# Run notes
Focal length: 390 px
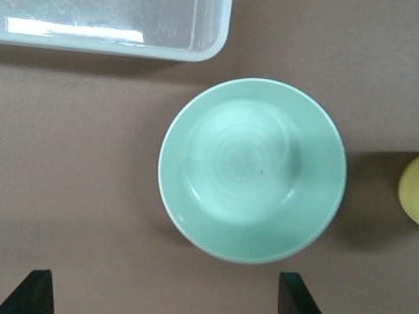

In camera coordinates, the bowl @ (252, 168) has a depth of 298 mm.
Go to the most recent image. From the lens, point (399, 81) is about 297 mm away.
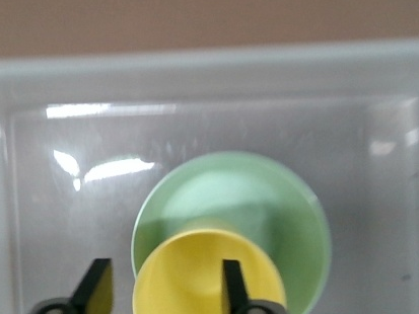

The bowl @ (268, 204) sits 286 mm from the camera.
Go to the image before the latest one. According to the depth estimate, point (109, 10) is 277 mm from the camera.
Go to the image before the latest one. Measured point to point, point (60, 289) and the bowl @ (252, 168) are 176 mm apart.
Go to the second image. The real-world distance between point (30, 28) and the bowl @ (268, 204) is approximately 215 mm.
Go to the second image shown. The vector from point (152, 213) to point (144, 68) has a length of 116 mm.
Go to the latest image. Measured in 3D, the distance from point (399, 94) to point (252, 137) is 110 mm.
